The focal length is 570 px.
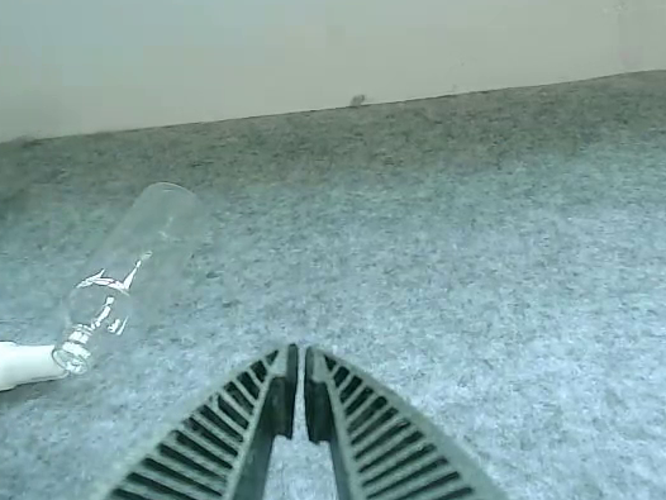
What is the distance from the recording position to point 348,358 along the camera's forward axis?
0.255 metres

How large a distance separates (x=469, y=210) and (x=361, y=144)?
10.4cm

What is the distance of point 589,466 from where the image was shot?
20.5 cm

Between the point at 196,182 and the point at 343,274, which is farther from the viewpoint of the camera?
the point at 196,182

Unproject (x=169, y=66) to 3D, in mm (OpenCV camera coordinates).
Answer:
(-122, -137, 429)

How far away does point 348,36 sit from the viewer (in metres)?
0.414

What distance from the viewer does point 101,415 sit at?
0.248m

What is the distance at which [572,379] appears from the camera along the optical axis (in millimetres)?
235

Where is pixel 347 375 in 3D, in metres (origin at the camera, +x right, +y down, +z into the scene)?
(0.003, 0.027, 0.121)

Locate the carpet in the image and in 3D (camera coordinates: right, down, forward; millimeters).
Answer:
(528, 236), at (105, -7, 306)

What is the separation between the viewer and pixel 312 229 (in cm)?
33.1

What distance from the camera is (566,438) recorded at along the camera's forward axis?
8.45 inches

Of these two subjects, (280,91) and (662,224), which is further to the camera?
(280,91)

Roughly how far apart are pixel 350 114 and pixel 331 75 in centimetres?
3.3

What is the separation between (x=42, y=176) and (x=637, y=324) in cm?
39.2

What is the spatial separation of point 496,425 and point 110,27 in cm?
37.0

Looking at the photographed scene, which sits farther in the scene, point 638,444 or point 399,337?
point 399,337

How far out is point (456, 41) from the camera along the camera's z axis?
41.6cm
